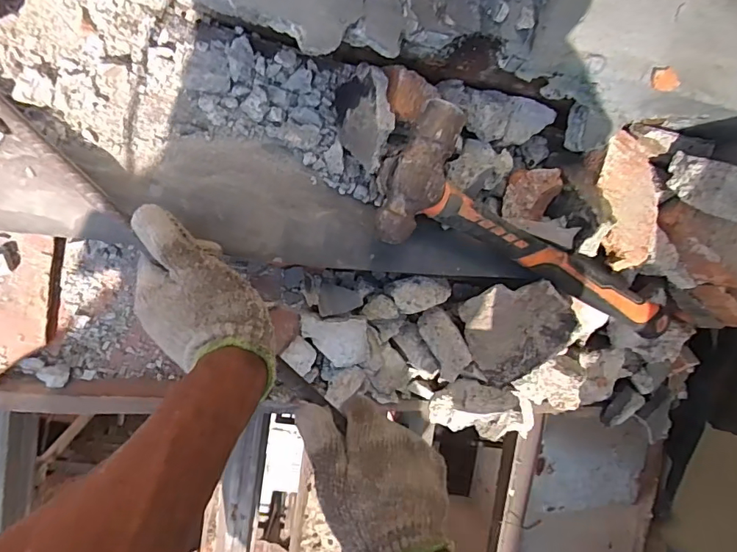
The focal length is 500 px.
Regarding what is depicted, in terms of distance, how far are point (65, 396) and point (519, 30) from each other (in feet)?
1.572

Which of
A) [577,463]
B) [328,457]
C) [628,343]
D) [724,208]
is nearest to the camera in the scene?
[328,457]

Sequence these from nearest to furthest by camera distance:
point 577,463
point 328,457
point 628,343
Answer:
point 328,457 → point 628,343 → point 577,463

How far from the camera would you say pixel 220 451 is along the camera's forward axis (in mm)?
296

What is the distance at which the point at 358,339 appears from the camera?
47.6 cm

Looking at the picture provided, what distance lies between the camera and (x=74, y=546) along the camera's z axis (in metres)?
0.207

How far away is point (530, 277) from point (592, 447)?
0.415m

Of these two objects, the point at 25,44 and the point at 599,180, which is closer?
the point at 25,44

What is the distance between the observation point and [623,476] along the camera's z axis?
806 millimetres

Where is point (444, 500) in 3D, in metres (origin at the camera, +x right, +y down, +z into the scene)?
(0.060, 0.180, 0.397)

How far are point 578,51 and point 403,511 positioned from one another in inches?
15.45

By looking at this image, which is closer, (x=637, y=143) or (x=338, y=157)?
(x=338, y=157)

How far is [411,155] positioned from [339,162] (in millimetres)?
68

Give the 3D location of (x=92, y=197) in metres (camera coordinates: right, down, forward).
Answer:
(-0.190, -0.055, 0.343)

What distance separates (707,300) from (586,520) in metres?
0.414

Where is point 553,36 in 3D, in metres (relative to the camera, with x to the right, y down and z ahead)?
(0.151, -0.195, 0.404)

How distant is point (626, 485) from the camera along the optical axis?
2.690 feet

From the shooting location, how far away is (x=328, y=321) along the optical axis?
47.5 cm

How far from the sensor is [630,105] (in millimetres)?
456

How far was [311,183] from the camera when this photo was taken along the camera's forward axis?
0.442 metres

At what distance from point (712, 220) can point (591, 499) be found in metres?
0.487

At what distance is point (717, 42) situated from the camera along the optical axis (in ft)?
1.380

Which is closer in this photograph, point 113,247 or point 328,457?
point 328,457
